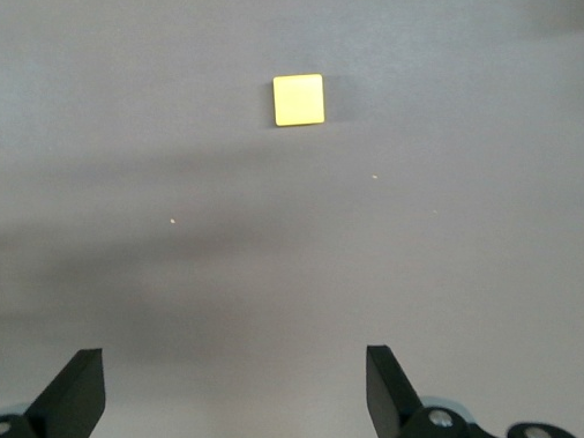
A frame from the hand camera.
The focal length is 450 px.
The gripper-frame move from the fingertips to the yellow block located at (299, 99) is 49 mm right, 120 mm up and 312 mm forward.
